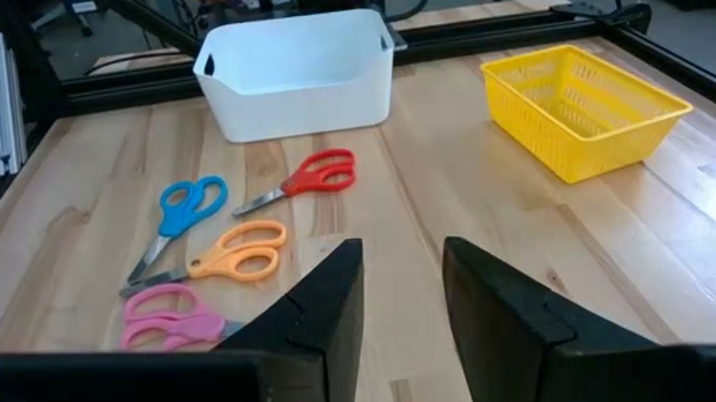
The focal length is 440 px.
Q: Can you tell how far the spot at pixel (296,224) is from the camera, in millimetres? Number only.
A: 364
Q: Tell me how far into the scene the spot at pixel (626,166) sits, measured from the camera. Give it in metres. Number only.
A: 0.382
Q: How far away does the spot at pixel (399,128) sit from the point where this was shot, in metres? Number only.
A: 0.459
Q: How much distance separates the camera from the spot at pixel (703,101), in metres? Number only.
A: 0.449
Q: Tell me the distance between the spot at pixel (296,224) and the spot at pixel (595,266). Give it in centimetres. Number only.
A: 22.6
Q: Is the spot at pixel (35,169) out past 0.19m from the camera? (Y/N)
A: Y
